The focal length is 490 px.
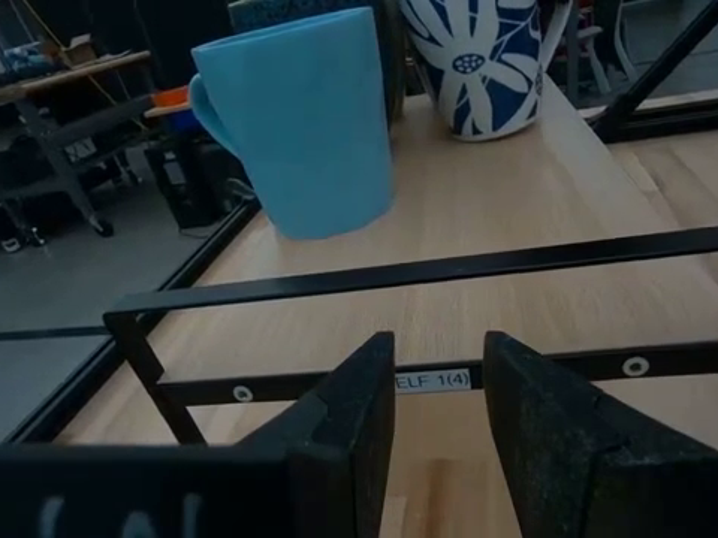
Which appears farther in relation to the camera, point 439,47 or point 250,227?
point 250,227

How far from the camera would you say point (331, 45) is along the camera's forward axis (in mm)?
206

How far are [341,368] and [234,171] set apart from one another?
320.6 cm

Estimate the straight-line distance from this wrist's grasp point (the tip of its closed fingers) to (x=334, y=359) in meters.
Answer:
0.066

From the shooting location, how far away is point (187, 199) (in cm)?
341.8

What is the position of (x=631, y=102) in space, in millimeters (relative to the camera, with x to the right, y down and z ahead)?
(370, -226, 624)

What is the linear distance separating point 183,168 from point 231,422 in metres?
3.126

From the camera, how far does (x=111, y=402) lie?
0.433 m

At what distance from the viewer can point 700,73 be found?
9.321 ft

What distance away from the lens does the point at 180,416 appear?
0.187m

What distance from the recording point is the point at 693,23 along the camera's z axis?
0.561m

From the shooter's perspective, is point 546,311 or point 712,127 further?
point 712,127

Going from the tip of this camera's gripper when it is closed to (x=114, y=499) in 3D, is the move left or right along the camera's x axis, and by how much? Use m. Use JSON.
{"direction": "left", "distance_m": 0.038}

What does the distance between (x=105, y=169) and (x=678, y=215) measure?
4.624 meters

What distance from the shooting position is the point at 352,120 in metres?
0.228

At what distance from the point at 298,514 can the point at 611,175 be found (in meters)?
0.239

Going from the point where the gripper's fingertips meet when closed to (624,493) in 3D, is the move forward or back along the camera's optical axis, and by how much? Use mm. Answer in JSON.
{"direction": "back", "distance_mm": 57}

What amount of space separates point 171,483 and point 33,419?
1.504ft

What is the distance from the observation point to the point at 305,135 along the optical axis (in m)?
0.224

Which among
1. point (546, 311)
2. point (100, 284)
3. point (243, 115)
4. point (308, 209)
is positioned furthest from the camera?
point (100, 284)

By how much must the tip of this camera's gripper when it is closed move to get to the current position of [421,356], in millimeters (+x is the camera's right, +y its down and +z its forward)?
(0, 8, 48)

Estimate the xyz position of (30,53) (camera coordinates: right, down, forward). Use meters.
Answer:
(-2.593, -1.717, 4.083)

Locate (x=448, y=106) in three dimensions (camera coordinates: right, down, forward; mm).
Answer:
(60, -108, 319)

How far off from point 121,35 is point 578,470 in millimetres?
4835

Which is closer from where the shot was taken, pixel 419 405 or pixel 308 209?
pixel 308 209

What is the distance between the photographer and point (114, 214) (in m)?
4.147

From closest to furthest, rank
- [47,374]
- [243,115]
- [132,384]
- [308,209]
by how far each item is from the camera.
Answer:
[243,115], [308,209], [132,384], [47,374]
